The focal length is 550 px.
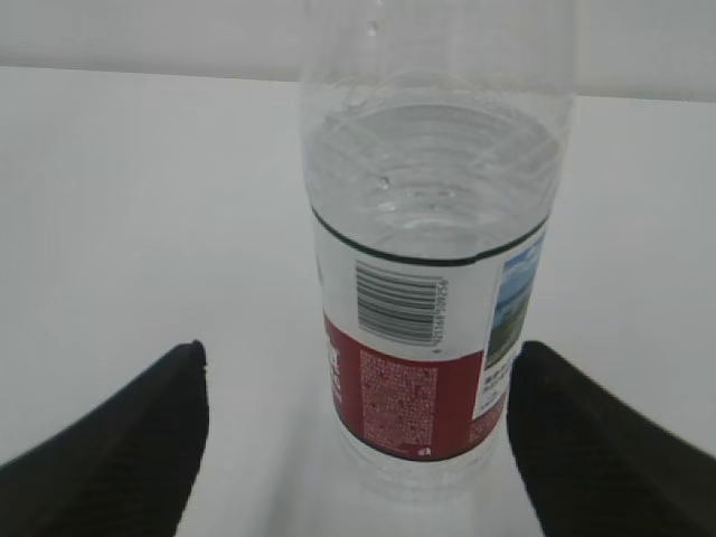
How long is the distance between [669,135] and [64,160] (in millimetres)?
425

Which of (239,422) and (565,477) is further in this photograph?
(239,422)

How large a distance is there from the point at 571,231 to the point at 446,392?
0.192 metres

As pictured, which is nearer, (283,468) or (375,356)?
(375,356)

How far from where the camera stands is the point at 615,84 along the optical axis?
0.438 m

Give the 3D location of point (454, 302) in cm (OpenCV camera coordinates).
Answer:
(2.2, 1.3, 13.0)

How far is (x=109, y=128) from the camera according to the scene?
1.392 ft

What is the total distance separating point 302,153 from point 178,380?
302 mm

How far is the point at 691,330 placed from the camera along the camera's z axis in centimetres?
25.7

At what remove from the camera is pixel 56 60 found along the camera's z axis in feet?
1.709

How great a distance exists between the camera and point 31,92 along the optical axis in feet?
1.558

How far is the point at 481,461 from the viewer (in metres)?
0.207

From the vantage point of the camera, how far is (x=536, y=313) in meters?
0.269

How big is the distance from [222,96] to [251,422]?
31.0 cm

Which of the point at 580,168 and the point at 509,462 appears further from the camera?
the point at 580,168

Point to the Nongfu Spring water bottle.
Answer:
[431, 291]

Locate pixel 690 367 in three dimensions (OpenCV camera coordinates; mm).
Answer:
(144, 52, 242)

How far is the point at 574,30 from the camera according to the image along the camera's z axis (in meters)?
0.418
